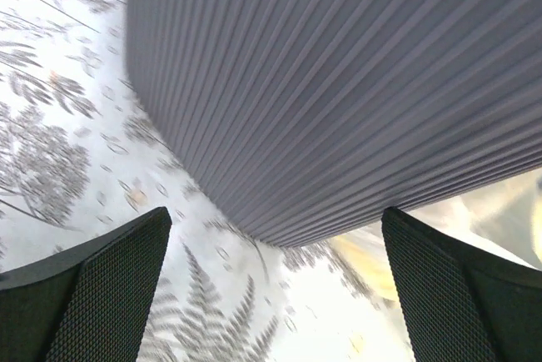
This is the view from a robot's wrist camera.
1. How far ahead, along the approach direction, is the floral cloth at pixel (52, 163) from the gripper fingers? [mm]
Approximately 43mm
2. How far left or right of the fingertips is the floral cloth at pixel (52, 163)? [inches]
4.8in to the left
